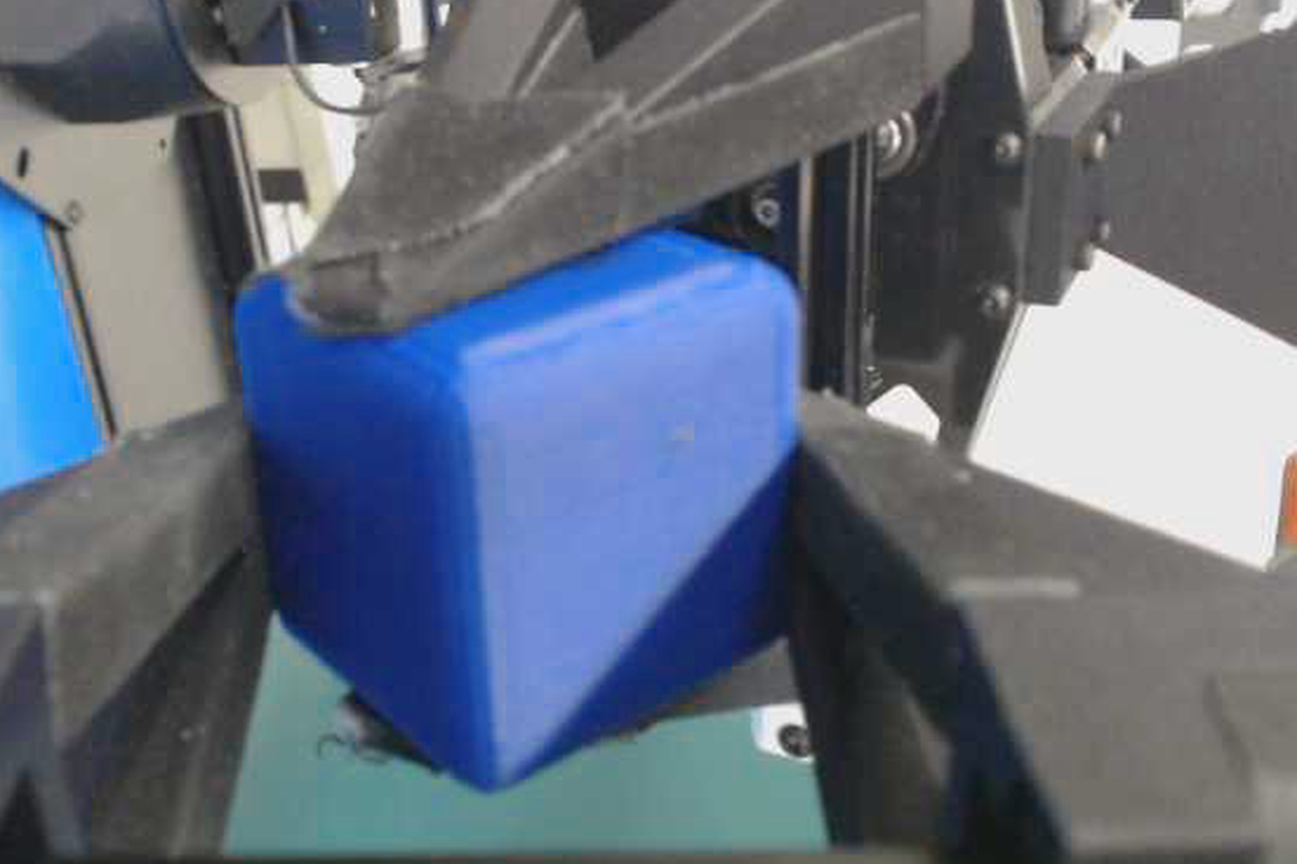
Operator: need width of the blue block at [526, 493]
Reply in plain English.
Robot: From the image, the width of the blue block at [526, 493] is estimated at 47 mm.
